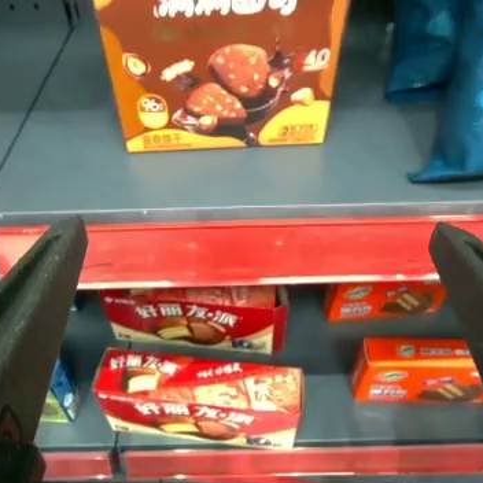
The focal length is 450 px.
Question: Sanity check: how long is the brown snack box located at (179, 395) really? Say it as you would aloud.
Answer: Twenty-three centimetres.

